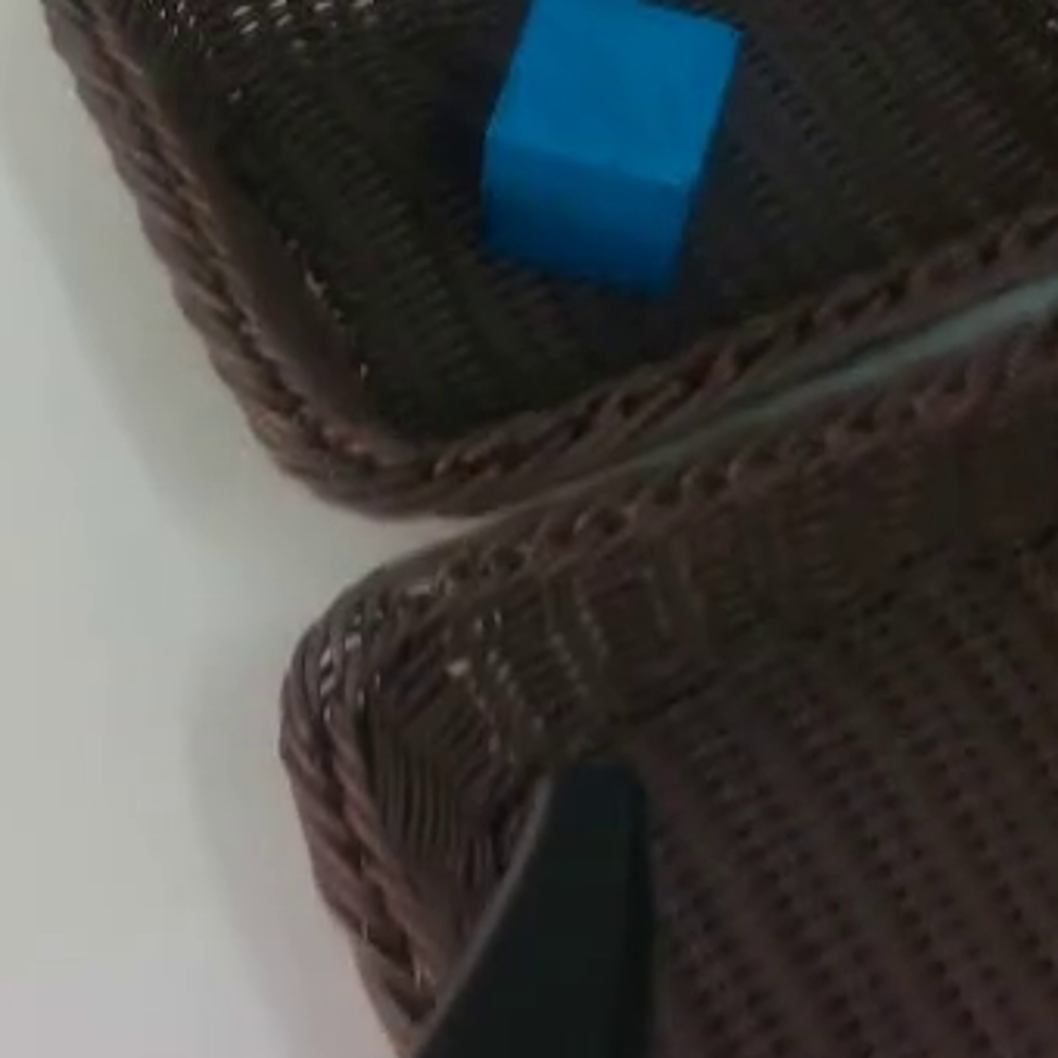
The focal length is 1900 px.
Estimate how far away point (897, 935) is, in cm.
40.4
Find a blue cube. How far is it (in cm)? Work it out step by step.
Pixel: (608, 110)
Edges: (563, 272), (638, 2)
Span in pixels = √((638 - 563)² + (272 - 2)²) = 280 px
Physical span ≈ 6.8 cm
Distance from the camera = focal length · physical span / span in pixels = 1900 · 6.8 / 280 = 46.1 cm
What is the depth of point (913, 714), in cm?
43.1
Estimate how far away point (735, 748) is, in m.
0.423
